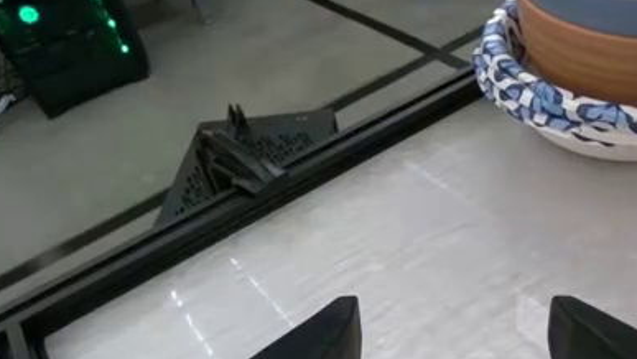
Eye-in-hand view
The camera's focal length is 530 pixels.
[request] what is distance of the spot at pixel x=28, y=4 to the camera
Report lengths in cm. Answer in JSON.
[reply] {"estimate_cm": 185.8}
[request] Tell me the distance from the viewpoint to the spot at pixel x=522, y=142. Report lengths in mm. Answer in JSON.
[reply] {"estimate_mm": 376}
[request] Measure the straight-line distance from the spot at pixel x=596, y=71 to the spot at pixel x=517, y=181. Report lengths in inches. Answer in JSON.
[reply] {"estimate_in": 4.0}
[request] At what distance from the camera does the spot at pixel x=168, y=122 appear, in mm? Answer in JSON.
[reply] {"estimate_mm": 1835}
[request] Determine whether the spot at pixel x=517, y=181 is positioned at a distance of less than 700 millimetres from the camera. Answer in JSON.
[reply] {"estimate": true}
